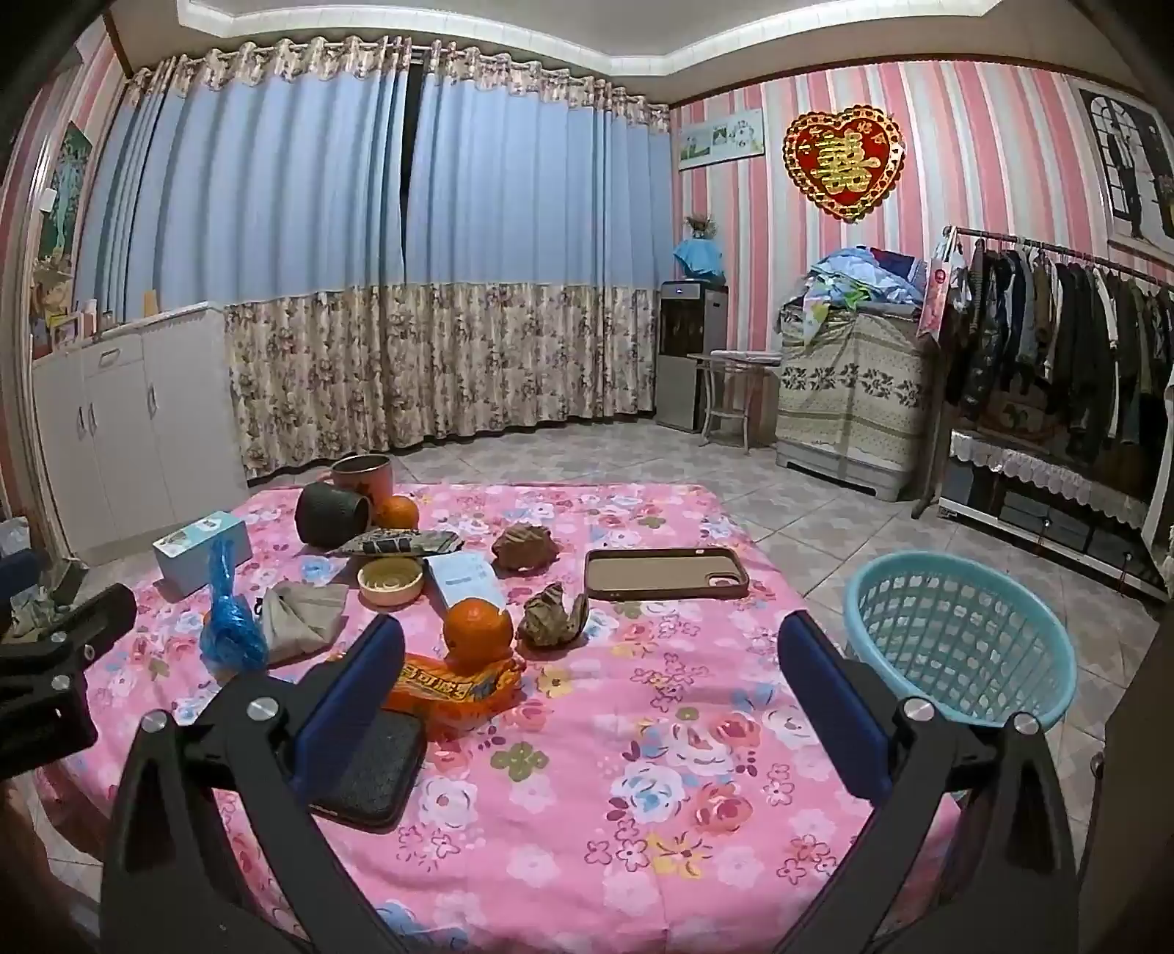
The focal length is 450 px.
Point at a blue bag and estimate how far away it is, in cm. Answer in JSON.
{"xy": [232, 624], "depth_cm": 23.6}
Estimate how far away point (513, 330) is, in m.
2.648
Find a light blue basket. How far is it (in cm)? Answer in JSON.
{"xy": [954, 639], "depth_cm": 35.2}
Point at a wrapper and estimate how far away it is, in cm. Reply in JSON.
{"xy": [456, 683], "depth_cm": 26.8}
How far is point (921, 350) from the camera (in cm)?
156.2
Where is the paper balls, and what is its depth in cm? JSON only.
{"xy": [525, 547], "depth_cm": 41.4}
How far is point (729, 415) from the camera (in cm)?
270.5
